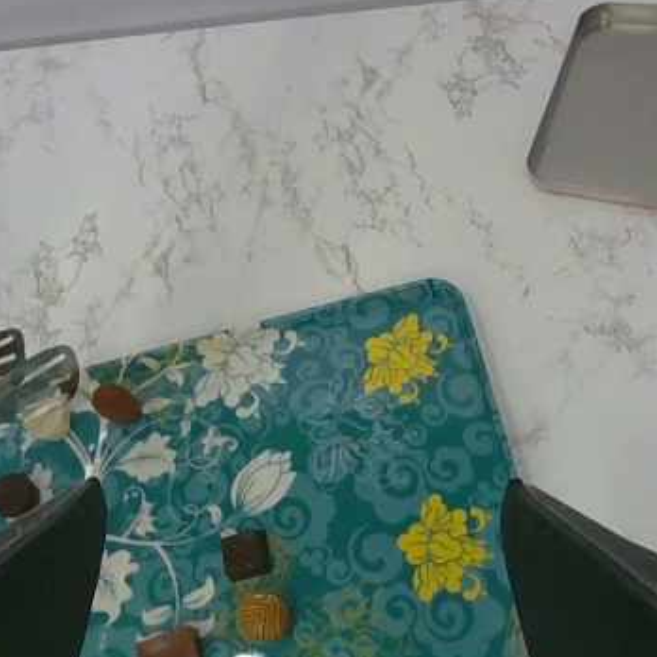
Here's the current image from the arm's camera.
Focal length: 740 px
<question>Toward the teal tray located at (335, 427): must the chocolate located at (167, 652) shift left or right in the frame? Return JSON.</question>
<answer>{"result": "right"}</answer>
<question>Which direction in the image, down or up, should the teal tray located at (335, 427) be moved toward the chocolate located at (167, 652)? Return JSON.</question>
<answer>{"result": "down"}</answer>
